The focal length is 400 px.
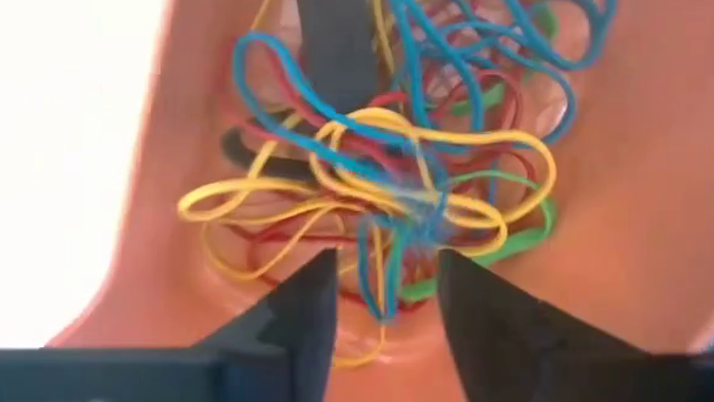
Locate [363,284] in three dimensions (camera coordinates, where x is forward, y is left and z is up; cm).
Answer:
(16.0, -0.2, -3.3)

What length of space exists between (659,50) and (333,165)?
103 mm

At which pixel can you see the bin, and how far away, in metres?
(624, 208), 0.115 metres

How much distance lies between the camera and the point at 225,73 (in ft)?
0.44

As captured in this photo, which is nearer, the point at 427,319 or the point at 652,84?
the point at 652,84

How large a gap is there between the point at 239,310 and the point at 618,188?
14.9 centimetres

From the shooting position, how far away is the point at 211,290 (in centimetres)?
16.8

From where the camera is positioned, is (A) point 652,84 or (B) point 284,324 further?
(A) point 652,84

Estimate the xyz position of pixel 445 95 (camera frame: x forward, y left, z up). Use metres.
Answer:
(0.134, -0.030, 0.036)

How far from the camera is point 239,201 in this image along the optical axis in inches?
5.24

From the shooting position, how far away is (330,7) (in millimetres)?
115

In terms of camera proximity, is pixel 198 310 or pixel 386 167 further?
pixel 198 310

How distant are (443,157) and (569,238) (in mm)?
50

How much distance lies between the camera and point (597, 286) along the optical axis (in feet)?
0.38

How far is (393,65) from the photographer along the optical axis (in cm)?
12.0

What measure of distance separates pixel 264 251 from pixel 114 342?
0.06 meters

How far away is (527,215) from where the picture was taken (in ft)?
0.46

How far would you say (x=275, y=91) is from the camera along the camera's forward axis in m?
0.14
